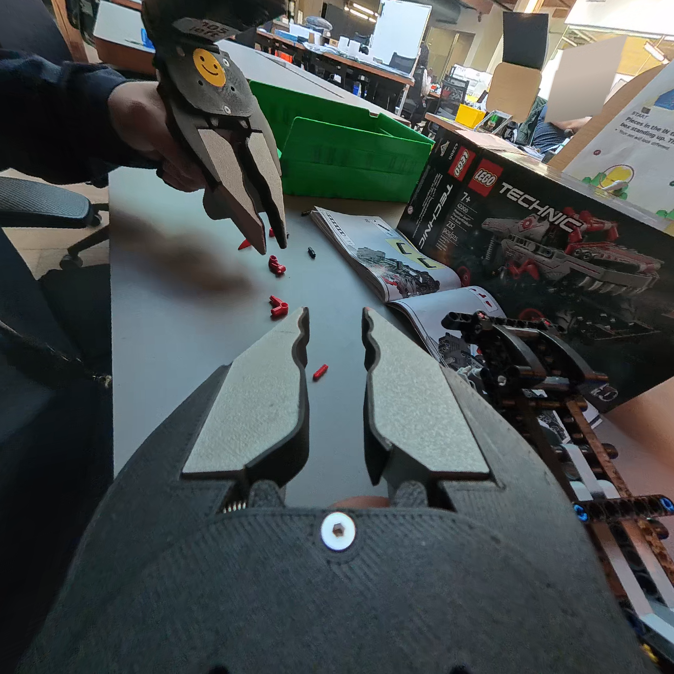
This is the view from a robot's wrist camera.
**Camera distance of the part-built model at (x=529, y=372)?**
13.1 centimeters or so.

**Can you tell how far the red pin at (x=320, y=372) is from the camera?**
Maybe 21.5 centimeters.

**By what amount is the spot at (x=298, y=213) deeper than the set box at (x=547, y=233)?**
By about 13.2 centimeters.

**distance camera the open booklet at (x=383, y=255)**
Somewhere near 36.3 centimeters.

